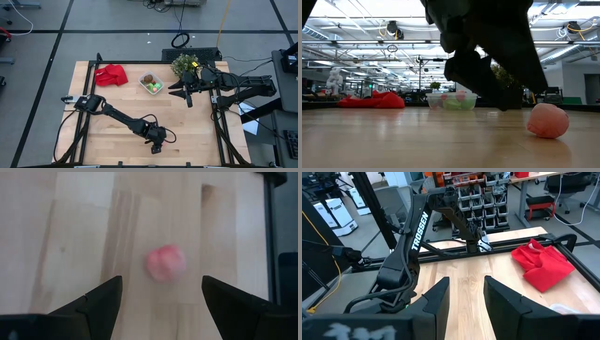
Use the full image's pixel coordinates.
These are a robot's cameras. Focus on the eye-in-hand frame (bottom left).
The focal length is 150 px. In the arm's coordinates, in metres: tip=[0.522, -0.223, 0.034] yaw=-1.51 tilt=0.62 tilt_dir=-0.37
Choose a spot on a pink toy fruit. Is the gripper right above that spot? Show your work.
Pink toy fruit: pixel (165, 263)
Spot straight below the gripper: (151, 285)
Error right in the picture ≈ 0.005 m
Error up in the picture ≈ 0.017 m
Picture right, in the arm's axes = (cos(yaw), sin(yaw)) = (cos(-1.51), sin(-1.51)) = (0.061, -0.998)
Picture up, in the arm's axes = (-sin(yaw), cos(yaw)) = (0.998, 0.061)
Move = error right × picture right + error up × picture up = 0.005 × (0.061, -0.998) + 0.017 × (0.998, 0.061) = (0.017, -0.004) m
New position = tip + move = (0.522, -0.223) + (0.017, -0.004) = (0.539, -0.227) m
Length of the move = √(0.017² + (-0.004)²) = 0.017 m
Lined up (within 0.02 m)? 0.017 < 0.02, so yes
